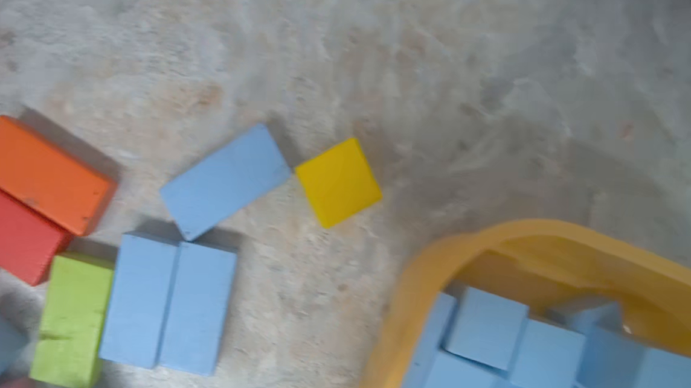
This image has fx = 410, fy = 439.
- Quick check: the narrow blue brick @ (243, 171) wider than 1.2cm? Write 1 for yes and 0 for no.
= 1
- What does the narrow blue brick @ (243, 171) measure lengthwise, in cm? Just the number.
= 6.0
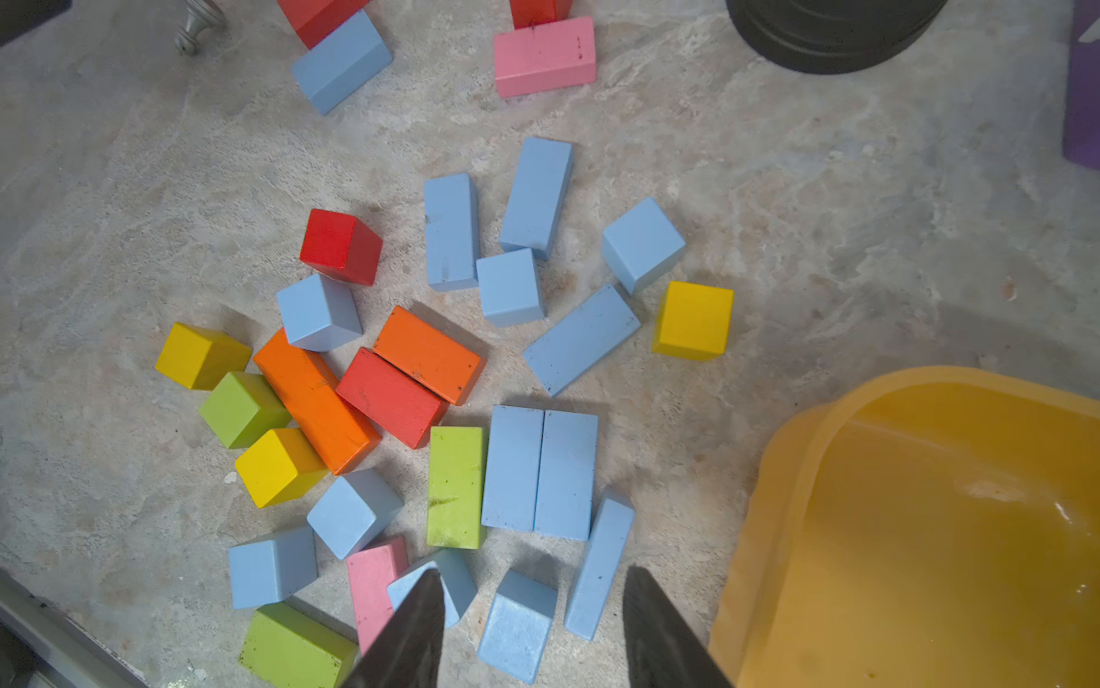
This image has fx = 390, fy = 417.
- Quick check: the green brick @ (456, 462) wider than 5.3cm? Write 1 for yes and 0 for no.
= 0
